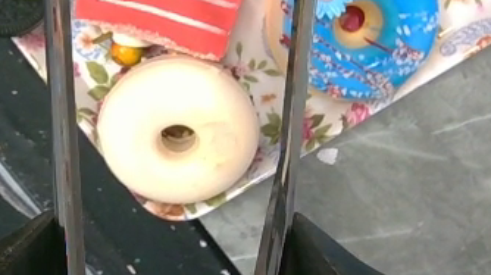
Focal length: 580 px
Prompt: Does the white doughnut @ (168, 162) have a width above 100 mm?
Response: No

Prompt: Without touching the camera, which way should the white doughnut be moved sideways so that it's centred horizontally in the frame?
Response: right

